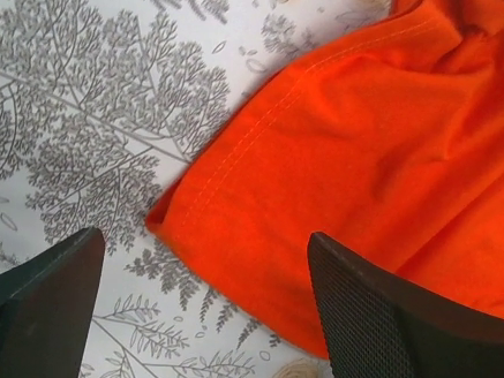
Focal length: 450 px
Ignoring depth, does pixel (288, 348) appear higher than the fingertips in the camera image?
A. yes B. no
B.

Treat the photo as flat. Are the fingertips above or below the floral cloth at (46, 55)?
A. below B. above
A.

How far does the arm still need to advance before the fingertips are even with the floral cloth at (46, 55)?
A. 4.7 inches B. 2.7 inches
B.

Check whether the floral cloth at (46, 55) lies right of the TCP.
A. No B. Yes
A.

